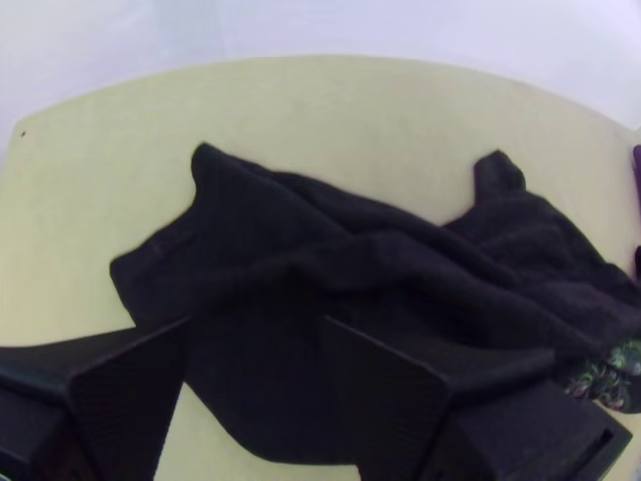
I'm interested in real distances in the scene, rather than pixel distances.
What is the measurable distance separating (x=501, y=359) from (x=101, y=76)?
1.611 feet

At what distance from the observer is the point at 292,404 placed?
143 millimetres

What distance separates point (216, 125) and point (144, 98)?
8.0cm

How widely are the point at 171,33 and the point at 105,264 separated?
30.1 centimetres

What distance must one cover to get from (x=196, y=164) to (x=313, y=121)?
0.093 metres

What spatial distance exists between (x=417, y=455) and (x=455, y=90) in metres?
0.304

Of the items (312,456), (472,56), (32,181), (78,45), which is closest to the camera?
(312,456)

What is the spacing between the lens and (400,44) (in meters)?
0.358

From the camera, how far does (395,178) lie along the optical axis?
21.5cm

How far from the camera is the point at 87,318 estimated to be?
0.158 m

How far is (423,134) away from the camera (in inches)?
9.15

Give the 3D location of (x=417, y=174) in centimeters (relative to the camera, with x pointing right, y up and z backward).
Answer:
(7.4, 4.9, -21.9)

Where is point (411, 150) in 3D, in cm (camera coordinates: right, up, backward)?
(7.3, 6.8, -22.6)

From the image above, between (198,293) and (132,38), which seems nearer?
(198,293)

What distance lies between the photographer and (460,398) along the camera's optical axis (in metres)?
0.044

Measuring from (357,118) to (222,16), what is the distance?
228 millimetres

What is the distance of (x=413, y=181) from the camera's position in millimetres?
217

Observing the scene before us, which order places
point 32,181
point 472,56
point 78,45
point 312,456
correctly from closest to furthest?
point 312,456, point 32,181, point 78,45, point 472,56

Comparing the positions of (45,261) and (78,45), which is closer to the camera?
(45,261)

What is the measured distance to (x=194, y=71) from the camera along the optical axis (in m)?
0.228

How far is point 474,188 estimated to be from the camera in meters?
0.223

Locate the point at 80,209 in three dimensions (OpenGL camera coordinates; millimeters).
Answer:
(-178, 25, -179)

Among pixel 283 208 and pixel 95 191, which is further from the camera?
pixel 95 191
